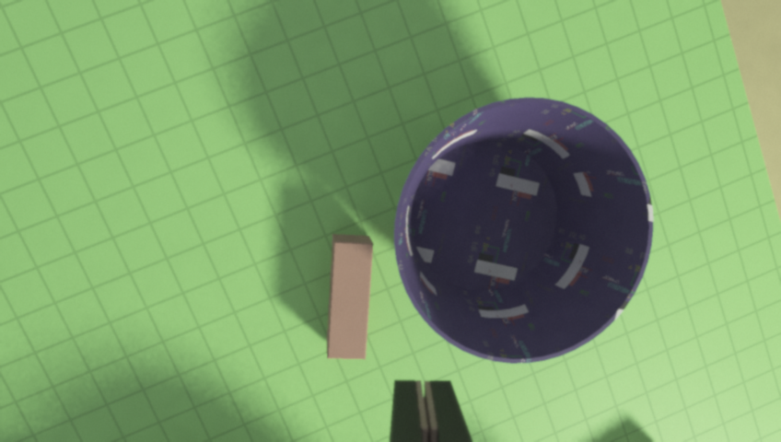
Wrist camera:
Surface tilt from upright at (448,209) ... 90°
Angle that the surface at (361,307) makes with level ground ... 0°
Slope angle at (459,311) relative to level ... 76°
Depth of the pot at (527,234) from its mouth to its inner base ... 6.9 cm
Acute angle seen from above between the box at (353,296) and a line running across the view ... 86°
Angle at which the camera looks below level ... 80°
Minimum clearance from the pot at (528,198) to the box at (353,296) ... 1.6 cm
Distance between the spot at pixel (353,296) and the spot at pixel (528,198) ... 12.0 cm
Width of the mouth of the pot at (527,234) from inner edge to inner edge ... 12.2 cm
